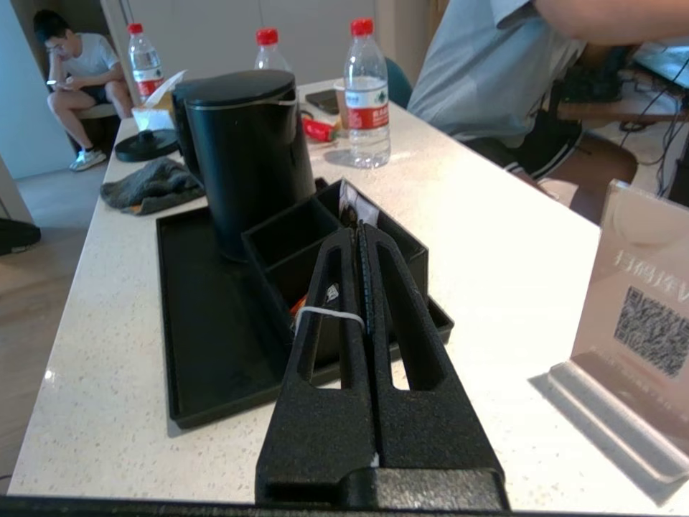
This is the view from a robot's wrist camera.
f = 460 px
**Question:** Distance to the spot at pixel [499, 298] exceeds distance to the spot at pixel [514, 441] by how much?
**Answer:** It's 12.1 cm deeper.

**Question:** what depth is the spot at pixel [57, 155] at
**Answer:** Roughly 320.9 cm.

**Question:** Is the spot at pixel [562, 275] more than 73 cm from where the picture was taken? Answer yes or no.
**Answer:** No

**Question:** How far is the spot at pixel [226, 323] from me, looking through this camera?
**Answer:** Maybe 44.7 cm.

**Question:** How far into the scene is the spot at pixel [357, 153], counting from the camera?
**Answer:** Approximately 72.4 cm.

